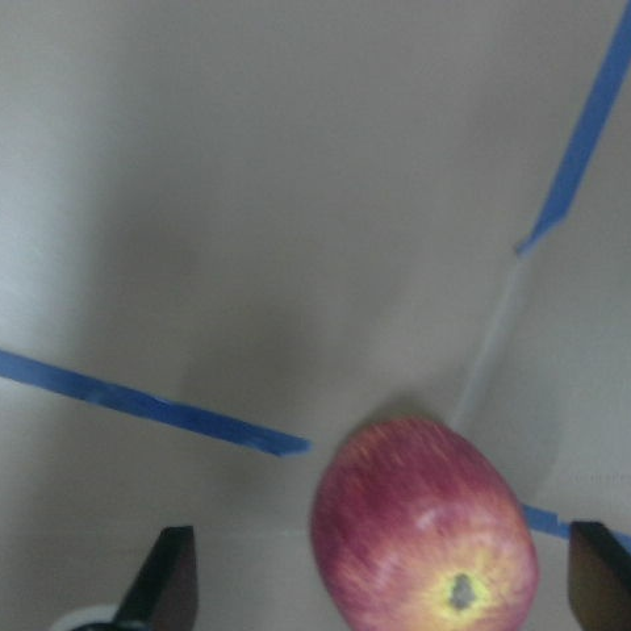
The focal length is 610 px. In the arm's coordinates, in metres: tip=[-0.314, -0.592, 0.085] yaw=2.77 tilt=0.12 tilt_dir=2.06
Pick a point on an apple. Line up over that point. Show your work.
Apple: at (423, 525)
Going straight down, the gripper lands at: (347, 434)
Gap right in the picture ≈ 0.018 m
Gap up in the picture ≈ -0.014 m
Picture right, in the arm's axes = (cos(yaw), sin(yaw)) = (cos(2.77), sin(2.77)) = (-0.932, 0.363)
Picture up, in the arm's axes = (-sin(yaw), cos(yaw)) = (-0.363, -0.932)
Move = gap right · picture right + gap up · picture up = 0.018 · (-0.932, 0.363) + (-0.014) · (-0.363, -0.932) = (-0.012, 0.020) m
New position = tip + move = (-0.314, -0.592) + (-0.012, 0.020) = (-0.326, -0.572) m
Distance to move = √((-0.012)² + 0.020²) = 0.023 m
Already lined up (within 0.02 m)? 0.023 ≥ 0.02, so no
